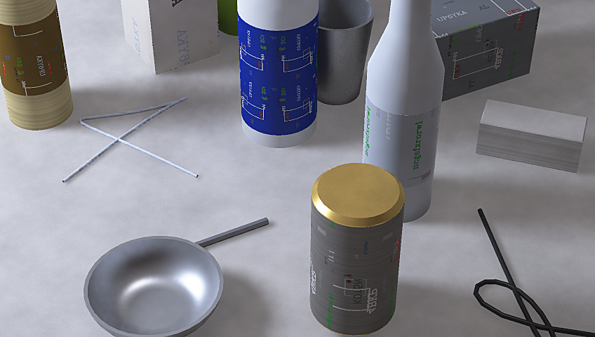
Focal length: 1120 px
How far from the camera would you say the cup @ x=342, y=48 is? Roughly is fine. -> 1.01 m
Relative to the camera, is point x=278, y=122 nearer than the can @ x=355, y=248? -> no
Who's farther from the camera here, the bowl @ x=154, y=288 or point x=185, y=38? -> point x=185, y=38
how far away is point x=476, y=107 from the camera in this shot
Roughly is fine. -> 1.06 m
